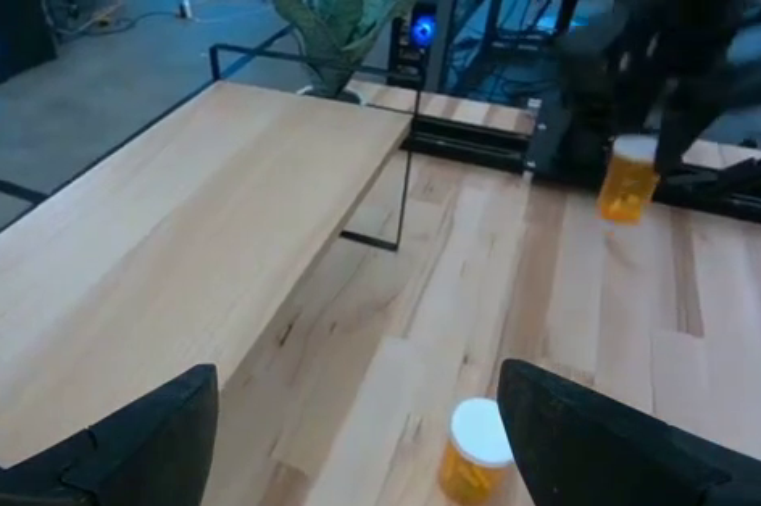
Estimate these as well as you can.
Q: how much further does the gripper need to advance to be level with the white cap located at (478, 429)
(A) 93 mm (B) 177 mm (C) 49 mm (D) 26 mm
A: B
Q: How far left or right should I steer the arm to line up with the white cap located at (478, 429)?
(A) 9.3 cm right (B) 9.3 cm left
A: A
